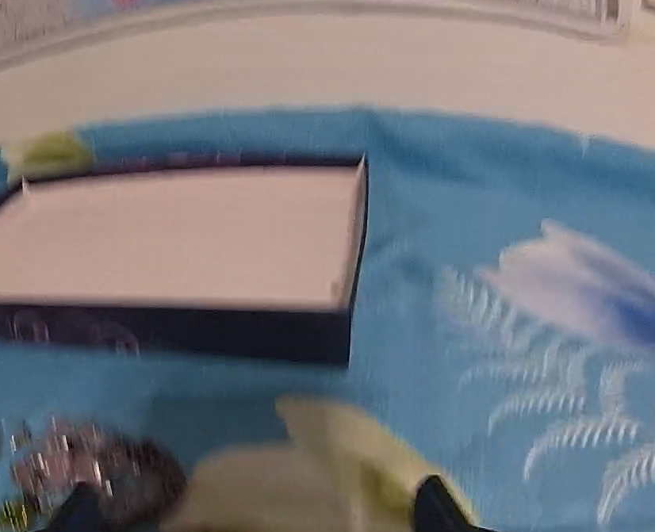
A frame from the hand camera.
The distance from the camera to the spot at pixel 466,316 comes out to 22.0 centimetres.
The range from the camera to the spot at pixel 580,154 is 37.8 centimetres.
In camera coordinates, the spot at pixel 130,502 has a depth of 12.5 centimetres.
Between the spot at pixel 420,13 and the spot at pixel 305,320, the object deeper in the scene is the spot at pixel 420,13.
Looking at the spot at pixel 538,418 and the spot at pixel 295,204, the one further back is the spot at pixel 295,204.
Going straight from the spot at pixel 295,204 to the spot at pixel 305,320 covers 16.7 centimetres.
